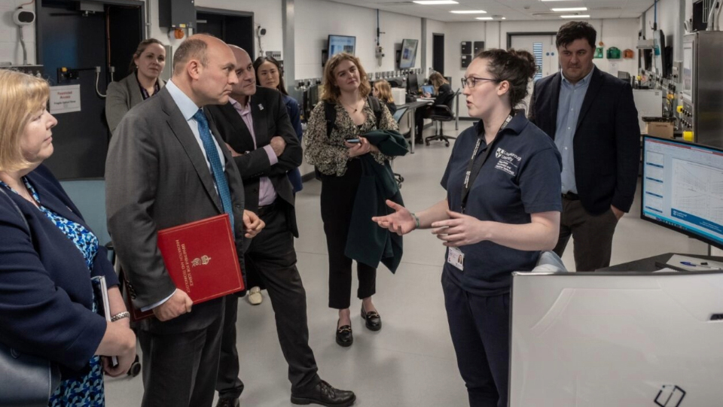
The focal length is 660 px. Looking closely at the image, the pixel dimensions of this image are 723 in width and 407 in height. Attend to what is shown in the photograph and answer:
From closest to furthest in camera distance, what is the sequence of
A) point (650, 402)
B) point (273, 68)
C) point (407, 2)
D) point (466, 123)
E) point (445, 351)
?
point (650, 402), point (445, 351), point (273, 68), point (407, 2), point (466, 123)

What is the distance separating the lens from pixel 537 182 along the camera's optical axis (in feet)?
6.53

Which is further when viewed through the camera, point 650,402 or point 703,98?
point 703,98

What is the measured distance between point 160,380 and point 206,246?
1.49ft

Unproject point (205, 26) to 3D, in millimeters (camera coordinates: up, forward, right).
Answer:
(2113, 7895, -1866)

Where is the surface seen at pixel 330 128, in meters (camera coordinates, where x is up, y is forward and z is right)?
(0.40, 3.53, -0.17)

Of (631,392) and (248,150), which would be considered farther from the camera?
(248,150)

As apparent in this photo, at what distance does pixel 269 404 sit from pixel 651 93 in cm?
633

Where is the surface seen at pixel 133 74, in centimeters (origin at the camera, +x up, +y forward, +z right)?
(94, 485, -167)

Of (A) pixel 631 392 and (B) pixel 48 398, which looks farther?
(B) pixel 48 398

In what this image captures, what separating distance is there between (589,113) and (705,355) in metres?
2.08

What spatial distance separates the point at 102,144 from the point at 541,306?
5.62m

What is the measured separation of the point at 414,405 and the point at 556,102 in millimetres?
1584

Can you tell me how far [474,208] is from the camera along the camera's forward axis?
210 cm

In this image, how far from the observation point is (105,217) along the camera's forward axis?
3.23 m

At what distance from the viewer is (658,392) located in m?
1.11

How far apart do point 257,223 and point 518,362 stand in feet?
4.43

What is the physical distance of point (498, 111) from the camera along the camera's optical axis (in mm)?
2125

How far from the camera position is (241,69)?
284 centimetres

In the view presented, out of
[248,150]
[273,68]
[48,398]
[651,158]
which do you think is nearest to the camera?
[48,398]

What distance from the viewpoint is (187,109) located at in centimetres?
210

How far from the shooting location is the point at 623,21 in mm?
16922

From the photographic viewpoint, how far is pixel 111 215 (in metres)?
1.94
